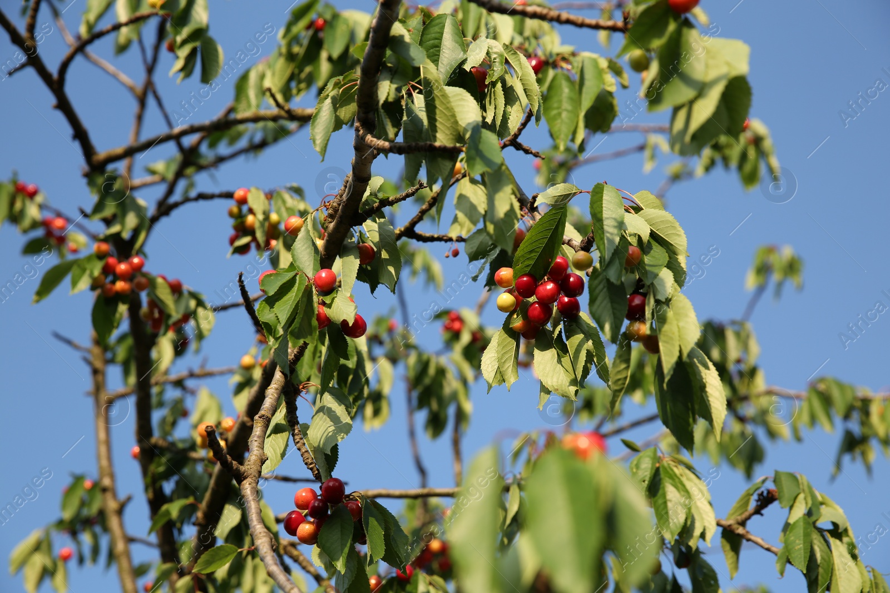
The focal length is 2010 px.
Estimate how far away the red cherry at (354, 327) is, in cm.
183.6
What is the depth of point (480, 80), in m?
1.858
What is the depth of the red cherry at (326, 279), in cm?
179.0
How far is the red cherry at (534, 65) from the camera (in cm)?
222.8
